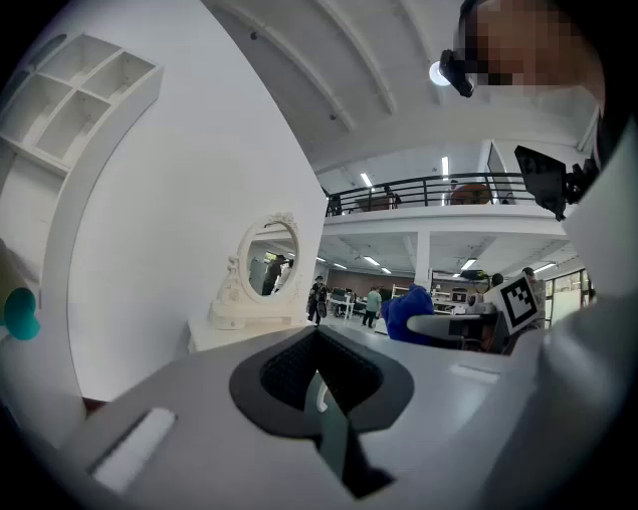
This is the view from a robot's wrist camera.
farther one between the surface at (x=350, y=261) and the surface at (x=255, y=199): The surface at (x=350, y=261).
the surface at (x=355, y=138) distance to camera: 4.01 metres.
camera-nearest of the surface at (x=340, y=275) and the surface at (x=181, y=234): The surface at (x=181, y=234).
the surface at (x=312, y=207) → the surface at (x=340, y=275) length: 4.62 metres.
the surface at (x=350, y=261)–the surface at (x=355, y=138) distance: 4.15 metres.
